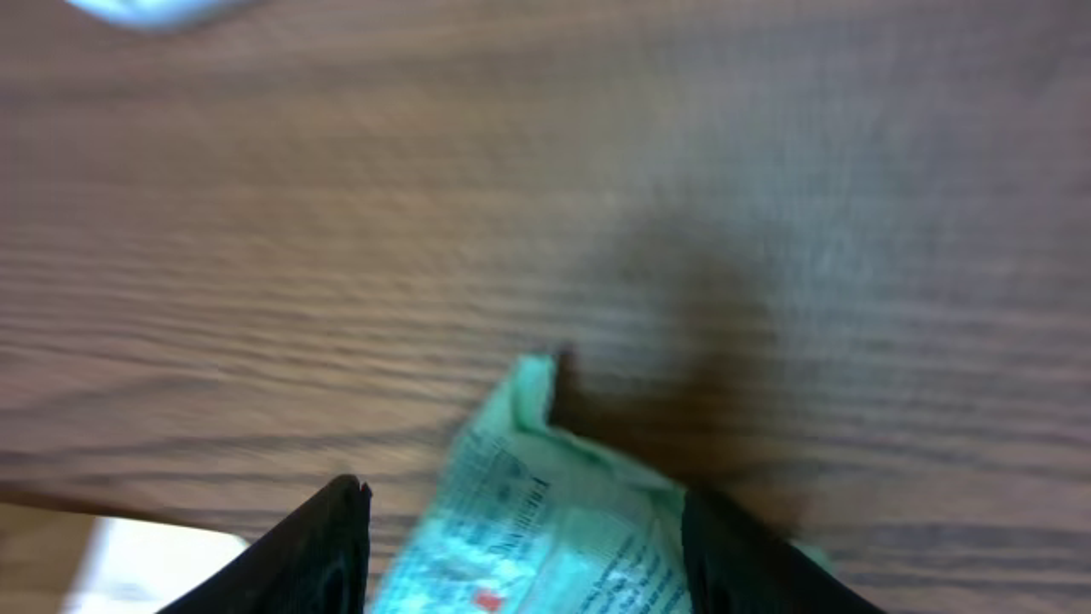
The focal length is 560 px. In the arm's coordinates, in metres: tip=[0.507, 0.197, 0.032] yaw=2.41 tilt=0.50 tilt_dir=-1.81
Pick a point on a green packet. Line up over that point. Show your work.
Green packet: at (548, 536)
Going straight down, the gripper lands at: (551, 491)
Error right in the image ≈ 0.000 m
Error up in the image ≈ -0.008 m
Image right, in the arm's axes = (cos(yaw), sin(yaw)) = (cos(2.41), sin(2.41)) = (-0.744, 0.668)
Image up, in the arm's axes = (-sin(yaw), cos(yaw)) = (-0.668, -0.744)
Move = error right × image right + error up × image up = 0.000 × (-0.744, 0.668) + (-0.008) × (-0.668, -0.744) = (0.005, 0.006) m
New position = tip + move = (0.507, 0.197) + (0.005, 0.006) = (0.512, 0.203) m
Length of the move = √(0.005² + 0.006²) = 0.008 m
Already lined up (within 0.02 m)? 0.008 < 0.02, so yes
